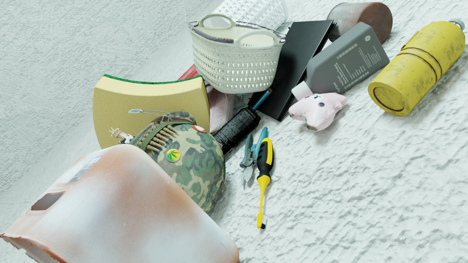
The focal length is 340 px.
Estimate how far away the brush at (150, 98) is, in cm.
76.6
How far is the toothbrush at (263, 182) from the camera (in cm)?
57.7
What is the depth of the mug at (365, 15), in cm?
69.5
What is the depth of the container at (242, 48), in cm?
77.9
